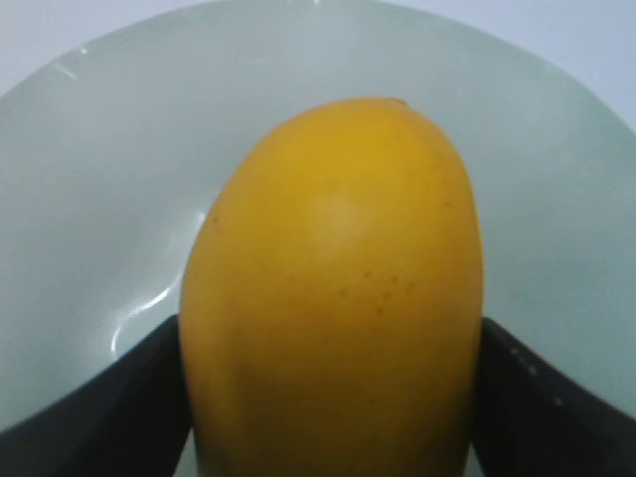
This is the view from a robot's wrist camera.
Expressed in the hand's own frame, the displacement to the smooth yellow-orange oblong mango at column 333, row 288 is 0.0 inches right, 1.3 inches up and 1.2 inches back.
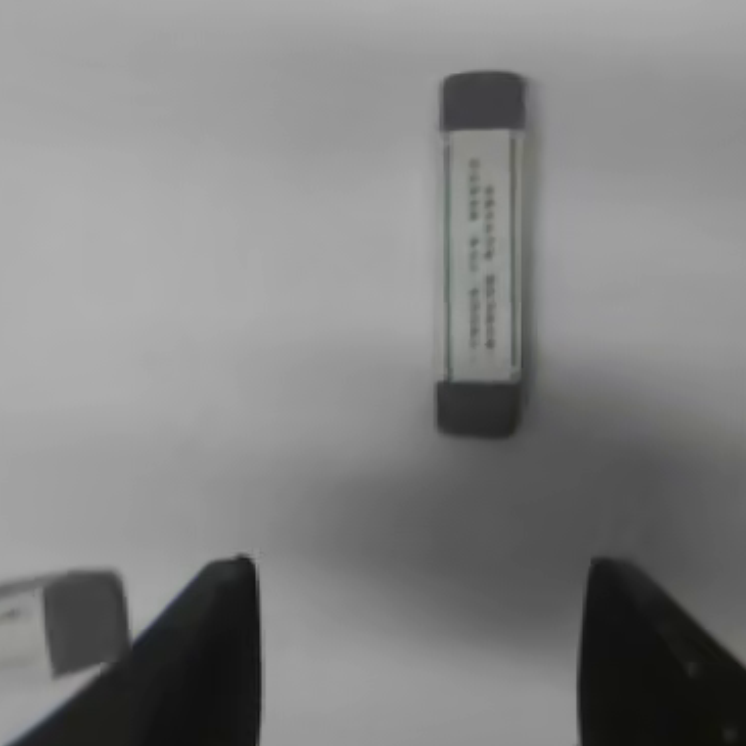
Expressed in the hand's own frame, the displacement to the eraser at column 481, row 256 is 0.5 inches right, 1.0 inches up and 3.0 inches forward.
